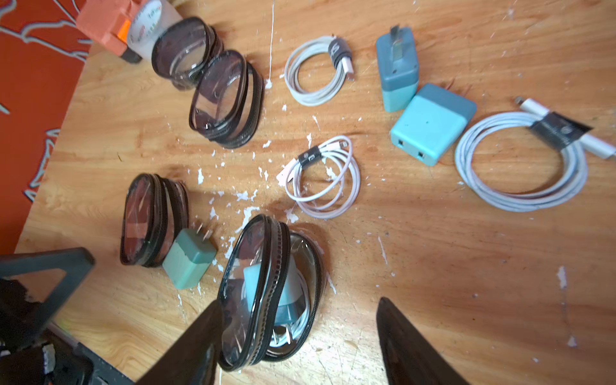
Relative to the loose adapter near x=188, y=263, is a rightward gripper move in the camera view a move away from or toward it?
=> away from
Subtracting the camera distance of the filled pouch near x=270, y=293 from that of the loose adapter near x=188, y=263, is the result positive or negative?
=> positive
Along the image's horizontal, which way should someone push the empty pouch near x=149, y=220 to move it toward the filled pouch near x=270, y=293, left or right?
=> right
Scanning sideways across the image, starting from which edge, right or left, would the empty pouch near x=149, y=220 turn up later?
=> right
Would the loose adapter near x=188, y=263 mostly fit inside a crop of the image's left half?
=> yes
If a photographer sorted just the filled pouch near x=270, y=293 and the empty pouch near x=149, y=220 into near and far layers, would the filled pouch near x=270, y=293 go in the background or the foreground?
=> the foreground
